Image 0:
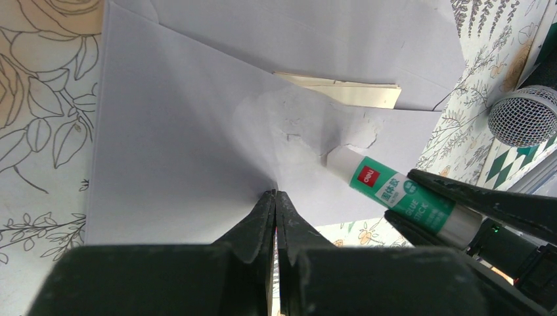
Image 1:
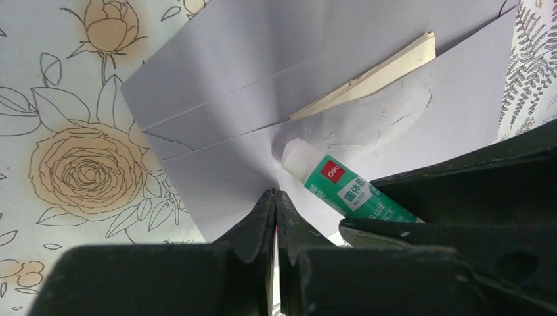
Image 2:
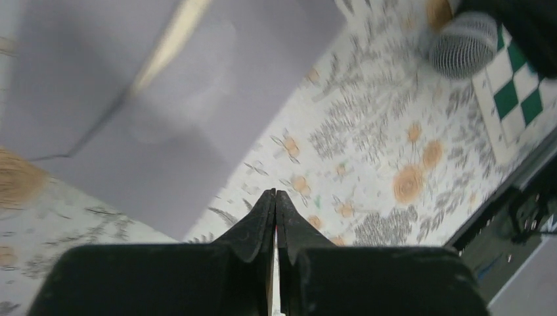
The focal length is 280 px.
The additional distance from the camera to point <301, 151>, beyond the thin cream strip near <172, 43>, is 5 centimeters.
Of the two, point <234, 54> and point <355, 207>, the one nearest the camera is point <234, 54>.
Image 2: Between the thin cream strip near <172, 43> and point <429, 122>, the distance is 25 centimeters.
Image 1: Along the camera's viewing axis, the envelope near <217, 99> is 12 centimeters out.
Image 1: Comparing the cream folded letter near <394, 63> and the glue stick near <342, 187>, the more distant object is the cream folded letter.
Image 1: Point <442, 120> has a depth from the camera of 19 centimeters.
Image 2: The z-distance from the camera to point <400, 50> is 26 centimeters.
